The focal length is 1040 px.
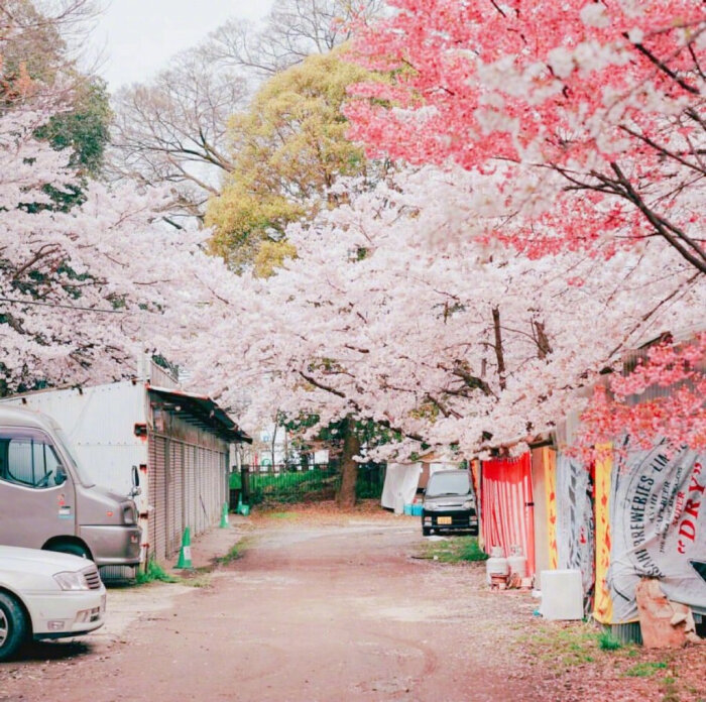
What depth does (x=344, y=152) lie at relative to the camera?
112ft

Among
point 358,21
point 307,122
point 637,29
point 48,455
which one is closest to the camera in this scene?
point 637,29

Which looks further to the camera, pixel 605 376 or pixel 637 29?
pixel 605 376

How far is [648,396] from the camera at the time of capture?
10.3 meters

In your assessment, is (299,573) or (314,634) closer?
(314,634)

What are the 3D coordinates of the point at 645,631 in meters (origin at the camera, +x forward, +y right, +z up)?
(10.25, 2.88, -2.76)

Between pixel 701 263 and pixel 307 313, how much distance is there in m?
12.6

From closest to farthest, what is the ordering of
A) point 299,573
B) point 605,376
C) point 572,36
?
point 572,36, point 605,376, point 299,573

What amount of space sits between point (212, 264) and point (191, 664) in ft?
40.9

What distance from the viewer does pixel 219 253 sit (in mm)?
36250

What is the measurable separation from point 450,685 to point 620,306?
532cm

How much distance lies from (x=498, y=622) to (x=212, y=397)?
10966 mm

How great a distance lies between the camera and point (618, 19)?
21.7 ft

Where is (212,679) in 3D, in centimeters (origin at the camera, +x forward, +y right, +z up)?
(941, -127, -296)

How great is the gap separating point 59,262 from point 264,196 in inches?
444

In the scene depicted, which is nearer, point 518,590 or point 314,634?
point 314,634

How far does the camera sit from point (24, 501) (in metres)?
15.8

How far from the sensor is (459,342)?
59.4ft

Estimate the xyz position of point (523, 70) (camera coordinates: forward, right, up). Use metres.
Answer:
(5.15, 0.85, 1.39)

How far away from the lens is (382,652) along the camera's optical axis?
35.8 feet

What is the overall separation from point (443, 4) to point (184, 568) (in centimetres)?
1471

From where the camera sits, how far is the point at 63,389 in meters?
18.4

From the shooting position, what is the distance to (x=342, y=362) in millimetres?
20547
